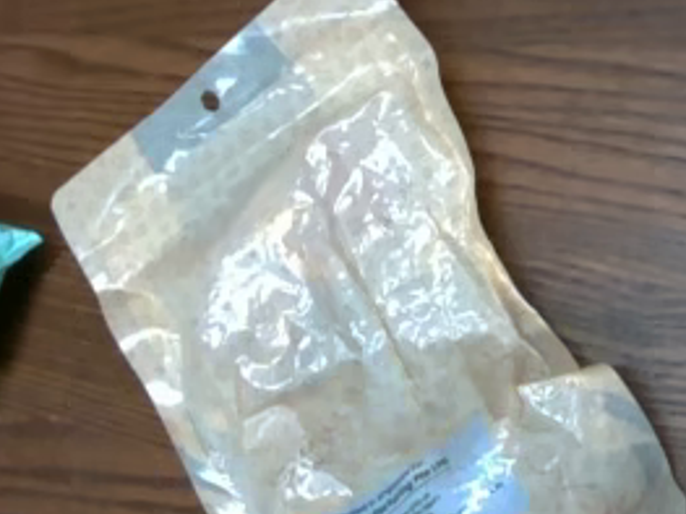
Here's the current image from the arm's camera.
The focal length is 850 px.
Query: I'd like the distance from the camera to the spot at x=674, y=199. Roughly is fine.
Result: around 26 centimetres
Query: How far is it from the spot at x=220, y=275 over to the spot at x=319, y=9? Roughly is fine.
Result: around 9 centimetres
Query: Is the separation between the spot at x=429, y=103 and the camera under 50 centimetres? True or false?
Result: true
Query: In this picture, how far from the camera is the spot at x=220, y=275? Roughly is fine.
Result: around 30 centimetres
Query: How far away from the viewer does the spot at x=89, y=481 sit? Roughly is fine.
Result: around 35 centimetres
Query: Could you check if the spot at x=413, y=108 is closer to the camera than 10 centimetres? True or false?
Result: false
